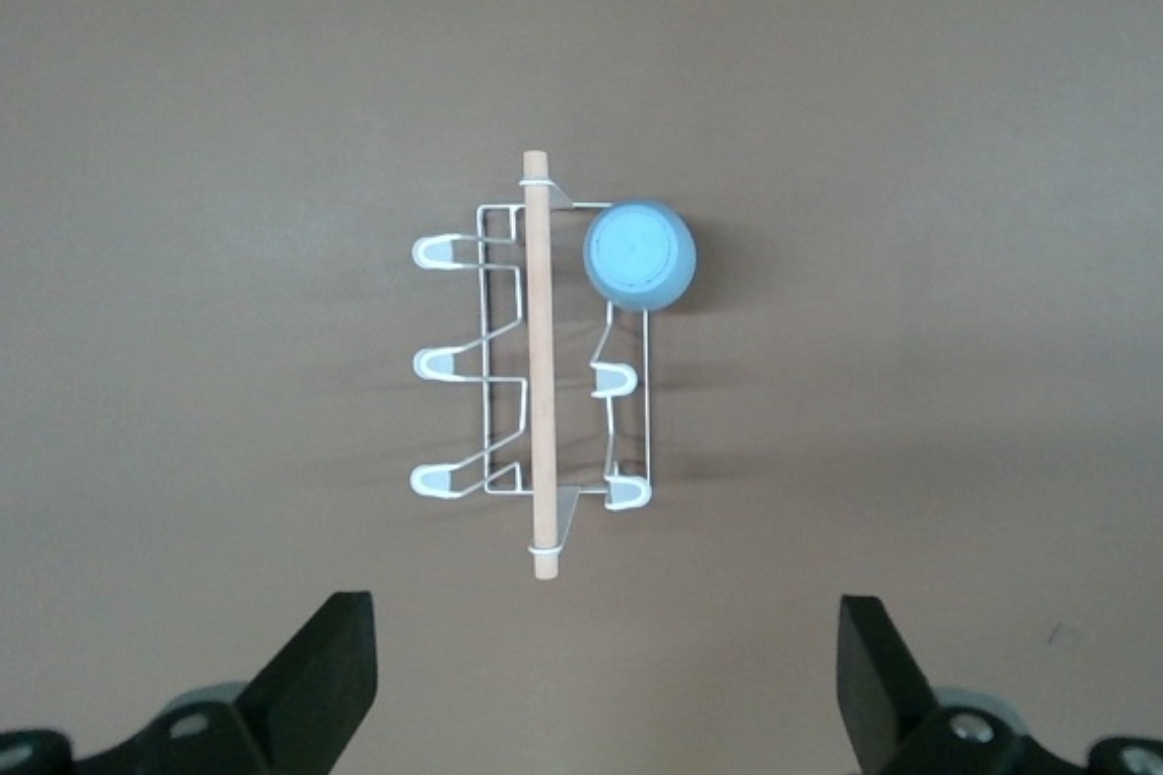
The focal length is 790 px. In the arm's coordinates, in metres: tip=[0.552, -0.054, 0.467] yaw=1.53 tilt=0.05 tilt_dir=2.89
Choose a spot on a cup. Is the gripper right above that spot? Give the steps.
Cup: pixel (642, 254)
Going straight down, the gripper lands at: (638, 400)
Error right in the image ≈ 0.007 m
Error up in the image ≈ 0.104 m
Image right, in the arm's axes = (cos(yaw), sin(yaw)) = (cos(1.53), sin(1.53)) = (0.041, 0.999)
Image up, in the arm's axes = (-sin(yaw), cos(yaw)) = (-0.999, 0.041)
Move = error right × image right + error up × image up = 0.007 × (0.041, 0.999) + 0.104 × (-0.999, 0.041) = (-0.104, 0.011) m
Target = tip + move = (0.552, -0.054) + (-0.104, 0.011) = (0.448, -0.043) m
Distance to move = √((-0.104)² + 0.011²) = 0.105 m
Lined up (within 0.02 m)? 0.105 ≥ 0.02, so no
